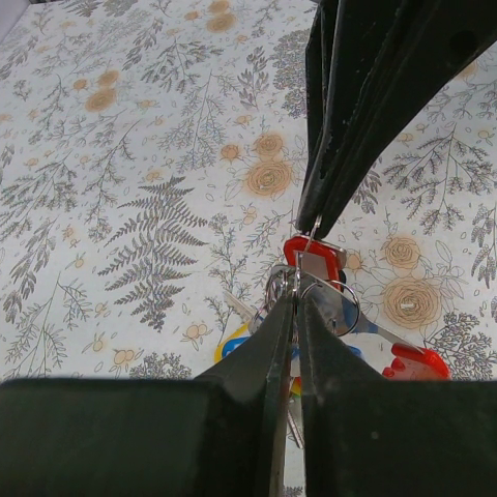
Compared with the fingertips, the red-tagged key near (429, 367) sits off to the side by 5.0cm to the right.
